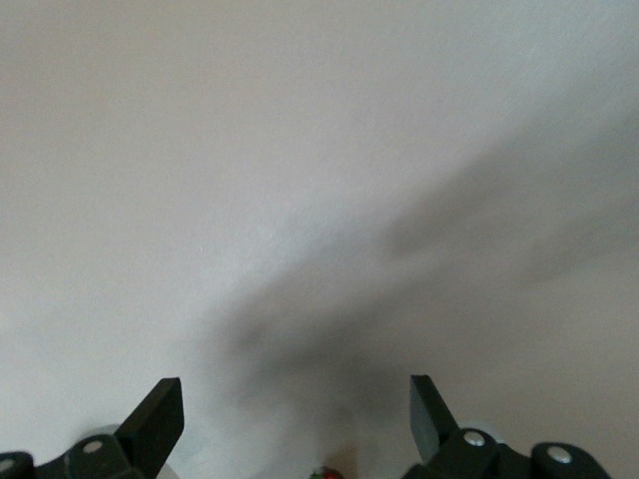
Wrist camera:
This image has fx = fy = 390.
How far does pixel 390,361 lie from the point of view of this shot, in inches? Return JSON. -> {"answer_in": 10.2}
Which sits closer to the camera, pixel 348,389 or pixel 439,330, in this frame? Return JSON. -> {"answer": "pixel 439,330"}
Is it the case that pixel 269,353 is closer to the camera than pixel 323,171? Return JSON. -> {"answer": false}
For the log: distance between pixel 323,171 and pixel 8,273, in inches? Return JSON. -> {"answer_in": 13.9}
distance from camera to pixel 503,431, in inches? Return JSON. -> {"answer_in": 9.6}
